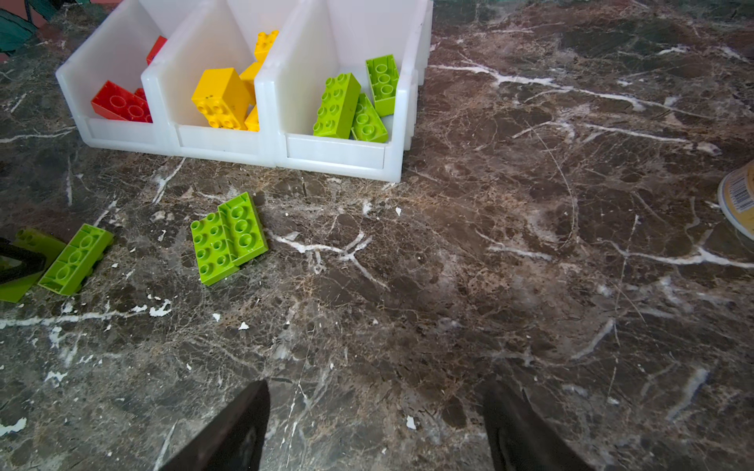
To bring the tool in line with the lime green brick at column 239, row 214, nudge it left.
The approach depth from the fingertips to the lime green brick at column 239, row 214 is about 184mm.
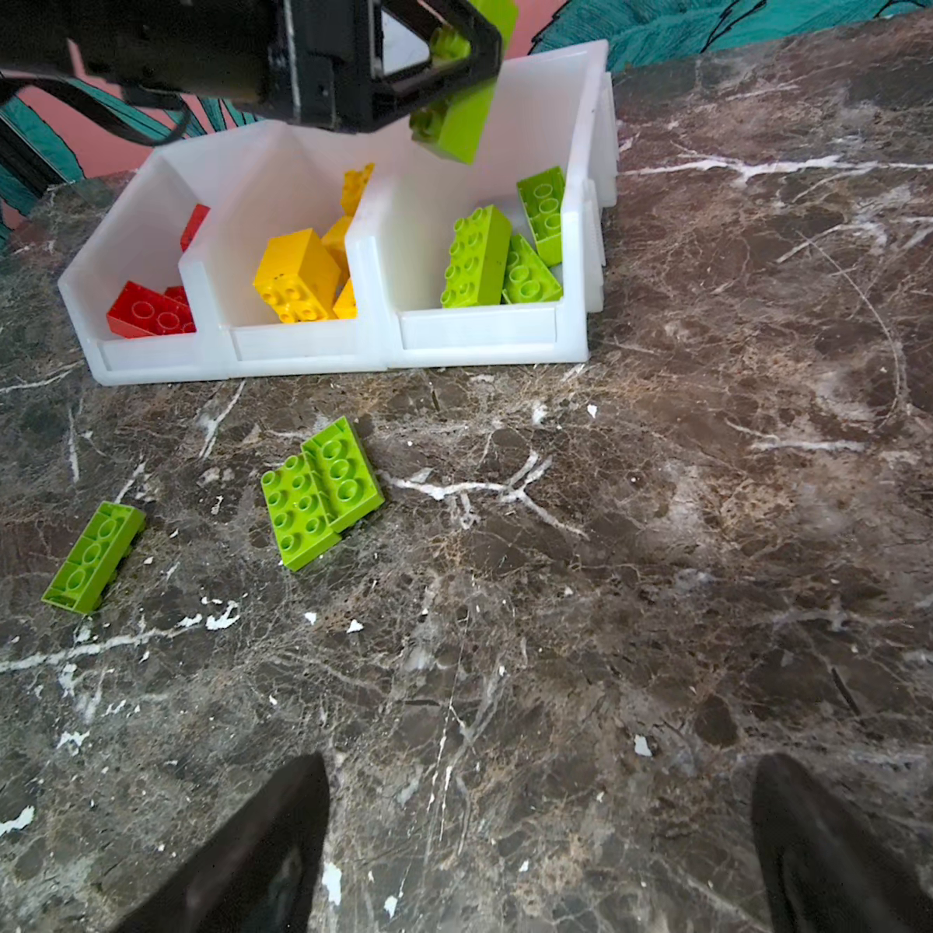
To bring the tool in line with the lime green brick at column 481, row 235, nudge it left.
The approach depth from the fingertips to the lime green brick at column 481, row 235 is about 282mm.
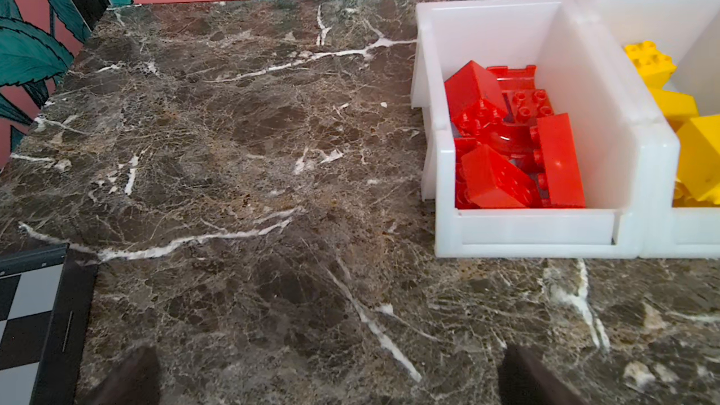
To bring the tool in line with the yellow lego at column 653, row 65, nudge it right.
The approach depth from the fingertips to the yellow lego at column 653, row 65 is about 228mm.
